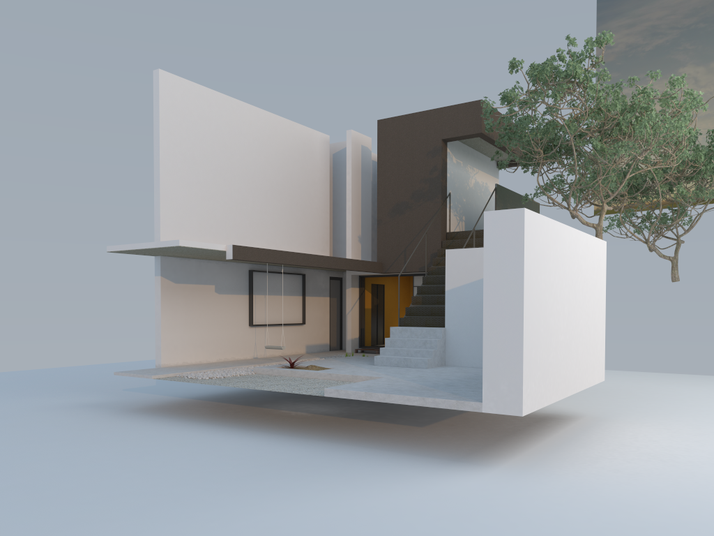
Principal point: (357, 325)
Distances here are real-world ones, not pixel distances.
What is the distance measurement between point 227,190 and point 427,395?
777 centimetres

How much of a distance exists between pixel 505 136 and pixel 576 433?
23.5ft

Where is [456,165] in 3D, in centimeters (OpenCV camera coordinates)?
(241, -389, 1492)

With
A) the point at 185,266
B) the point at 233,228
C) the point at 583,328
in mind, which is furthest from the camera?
the point at 233,228

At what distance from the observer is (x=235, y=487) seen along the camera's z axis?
641cm

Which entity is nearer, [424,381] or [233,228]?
[424,381]

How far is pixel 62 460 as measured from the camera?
24.6 ft

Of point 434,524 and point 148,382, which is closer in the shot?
point 434,524

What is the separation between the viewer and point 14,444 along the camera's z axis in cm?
838

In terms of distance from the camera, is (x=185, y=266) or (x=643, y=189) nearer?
(x=185, y=266)

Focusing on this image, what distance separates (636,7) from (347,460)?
23054mm

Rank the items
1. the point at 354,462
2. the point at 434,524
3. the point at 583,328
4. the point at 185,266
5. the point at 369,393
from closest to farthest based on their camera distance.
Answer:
1. the point at 434,524
2. the point at 354,462
3. the point at 369,393
4. the point at 583,328
5. the point at 185,266

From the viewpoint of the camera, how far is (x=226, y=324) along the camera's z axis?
44.4 feet

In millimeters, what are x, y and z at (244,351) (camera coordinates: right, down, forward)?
(-2564, 572, 14014)

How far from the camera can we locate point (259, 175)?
14.3 m

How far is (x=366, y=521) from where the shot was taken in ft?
17.7

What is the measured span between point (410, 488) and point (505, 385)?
170cm

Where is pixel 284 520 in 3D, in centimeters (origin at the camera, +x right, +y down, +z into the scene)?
(-64, 171, 542)

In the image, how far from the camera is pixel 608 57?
77.7 feet

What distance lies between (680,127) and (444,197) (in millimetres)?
5064

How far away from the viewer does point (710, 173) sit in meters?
15.4

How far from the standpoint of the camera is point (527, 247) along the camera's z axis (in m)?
7.03

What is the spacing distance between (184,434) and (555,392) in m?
5.30
